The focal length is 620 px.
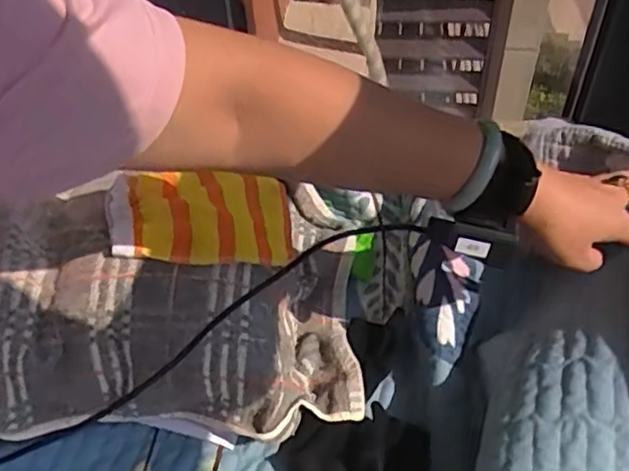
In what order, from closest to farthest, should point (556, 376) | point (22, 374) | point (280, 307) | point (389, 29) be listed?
point (556, 376) < point (22, 374) < point (280, 307) < point (389, 29)

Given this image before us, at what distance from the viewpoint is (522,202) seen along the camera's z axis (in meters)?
0.456

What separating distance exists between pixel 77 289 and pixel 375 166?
28.3 cm

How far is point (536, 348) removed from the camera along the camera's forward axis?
521 millimetres

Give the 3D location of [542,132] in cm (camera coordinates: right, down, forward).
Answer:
(24.4, -11.0, 66.7)

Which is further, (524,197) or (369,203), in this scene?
(369,203)

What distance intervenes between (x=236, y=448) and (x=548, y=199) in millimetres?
347

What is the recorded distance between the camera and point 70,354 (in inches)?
21.44

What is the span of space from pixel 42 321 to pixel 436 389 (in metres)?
0.356

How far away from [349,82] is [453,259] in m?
0.297

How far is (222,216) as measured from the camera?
594 mm

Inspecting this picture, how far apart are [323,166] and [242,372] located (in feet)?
0.627

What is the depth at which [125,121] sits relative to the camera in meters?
0.313

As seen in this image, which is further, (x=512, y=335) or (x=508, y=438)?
(x=512, y=335)

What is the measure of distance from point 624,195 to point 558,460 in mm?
216

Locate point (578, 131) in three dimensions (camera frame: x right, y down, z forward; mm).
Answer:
(272, -108, 642)

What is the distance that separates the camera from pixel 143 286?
1.786 ft

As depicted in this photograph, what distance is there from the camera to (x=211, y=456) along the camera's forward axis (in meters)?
0.563

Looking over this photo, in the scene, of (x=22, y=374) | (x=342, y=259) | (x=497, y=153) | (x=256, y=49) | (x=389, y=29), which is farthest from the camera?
(x=389, y=29)

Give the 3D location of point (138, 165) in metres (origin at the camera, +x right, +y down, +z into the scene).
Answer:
(-0.102, -0.041, 0.361)

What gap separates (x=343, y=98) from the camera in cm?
38.9

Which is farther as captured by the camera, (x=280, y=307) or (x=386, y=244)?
(x=386, y=244)

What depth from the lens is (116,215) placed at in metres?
0.577
